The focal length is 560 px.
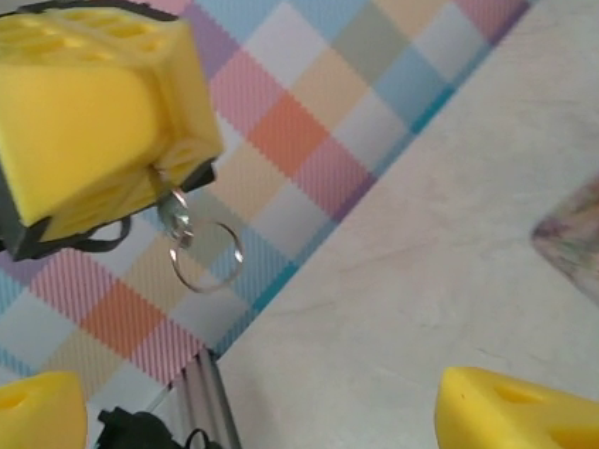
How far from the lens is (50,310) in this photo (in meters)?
0.74

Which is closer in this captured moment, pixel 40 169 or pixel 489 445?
pixel 489 445

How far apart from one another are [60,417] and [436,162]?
63.8cm

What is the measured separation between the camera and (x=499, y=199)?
1.791 ft

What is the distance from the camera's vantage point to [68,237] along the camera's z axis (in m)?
0.14

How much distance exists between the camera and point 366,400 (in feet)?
1.63

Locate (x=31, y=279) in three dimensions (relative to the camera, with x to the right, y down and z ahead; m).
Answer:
(-0.361, 0.075, 0.726)

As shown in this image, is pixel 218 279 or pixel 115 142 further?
pixel 218 279

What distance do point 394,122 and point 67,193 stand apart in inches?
29.92

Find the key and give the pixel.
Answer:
[174,211]

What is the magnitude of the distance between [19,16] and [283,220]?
688 millimetres

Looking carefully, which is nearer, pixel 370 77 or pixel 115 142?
pixel 115 142

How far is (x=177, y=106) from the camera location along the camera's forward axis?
10.1cm

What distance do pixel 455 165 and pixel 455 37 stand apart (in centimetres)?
28.1

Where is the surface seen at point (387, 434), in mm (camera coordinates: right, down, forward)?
(68, 164, 454)

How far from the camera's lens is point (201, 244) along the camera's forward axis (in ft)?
2.58

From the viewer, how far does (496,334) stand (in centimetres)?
44.1

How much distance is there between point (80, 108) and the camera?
0.10 meters
